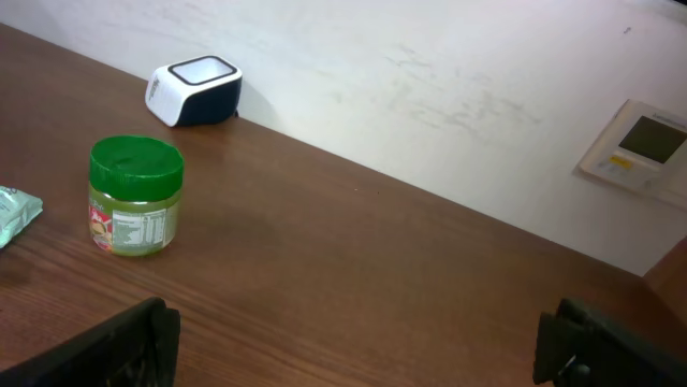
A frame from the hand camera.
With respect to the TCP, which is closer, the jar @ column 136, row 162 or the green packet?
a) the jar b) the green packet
a)
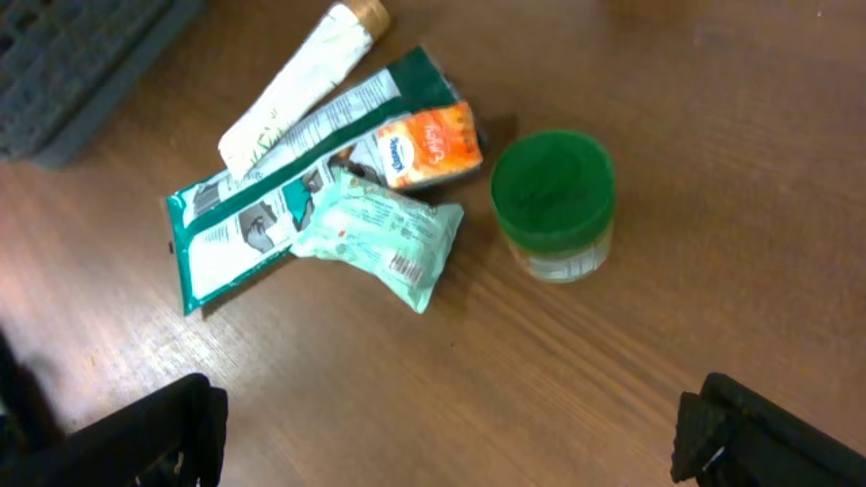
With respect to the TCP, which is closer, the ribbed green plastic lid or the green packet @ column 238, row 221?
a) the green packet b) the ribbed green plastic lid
b)
